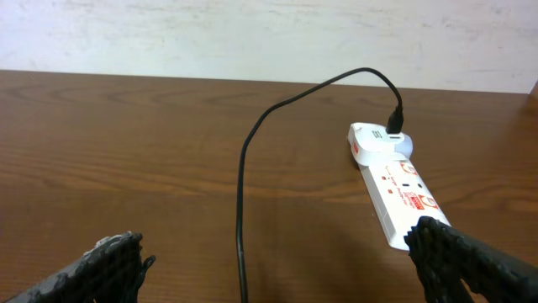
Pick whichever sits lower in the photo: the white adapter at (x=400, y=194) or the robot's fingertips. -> the robot's fingertips
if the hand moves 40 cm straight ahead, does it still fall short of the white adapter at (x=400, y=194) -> no
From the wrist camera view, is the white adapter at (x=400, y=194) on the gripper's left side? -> no
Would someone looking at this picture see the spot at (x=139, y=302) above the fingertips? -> no
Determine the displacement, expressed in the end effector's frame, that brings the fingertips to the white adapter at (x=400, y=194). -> 14.0 cm to the right / 9.1 cm down / 17.1 cm forward
